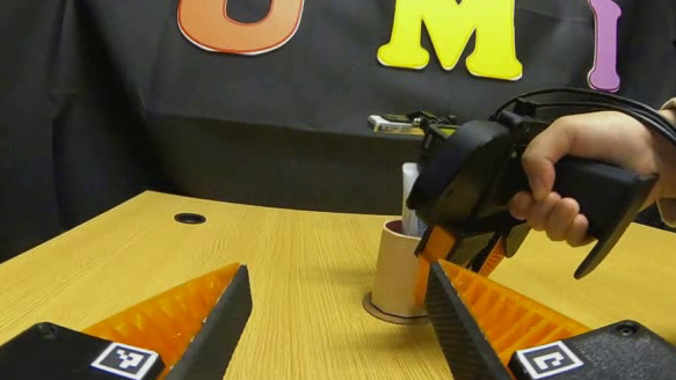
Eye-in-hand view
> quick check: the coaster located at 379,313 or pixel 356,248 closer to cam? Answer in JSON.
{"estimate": "coaster located at 379,313"}
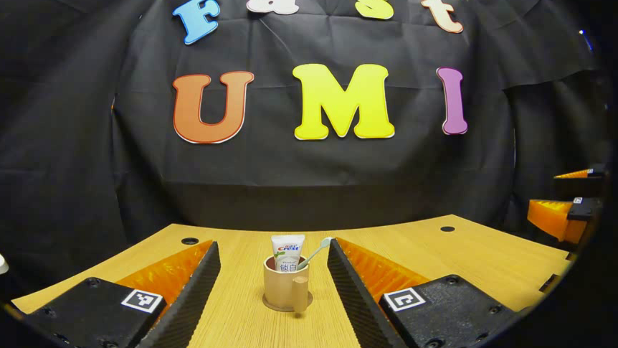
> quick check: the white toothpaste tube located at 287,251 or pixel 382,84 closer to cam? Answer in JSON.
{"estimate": "white toothpaste tube located at 287,251"}
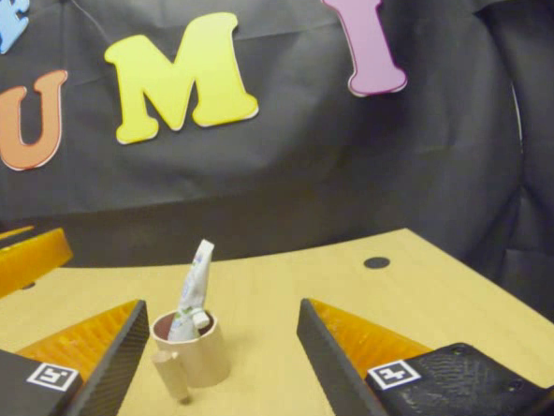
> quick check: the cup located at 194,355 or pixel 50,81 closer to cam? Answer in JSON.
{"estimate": "cup located at 194,355"}
